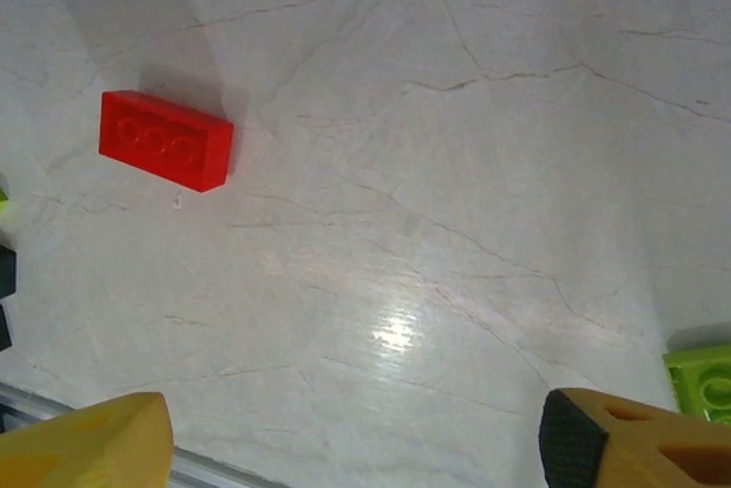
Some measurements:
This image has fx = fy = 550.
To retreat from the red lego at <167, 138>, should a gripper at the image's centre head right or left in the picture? Right
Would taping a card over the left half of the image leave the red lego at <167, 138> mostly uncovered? No
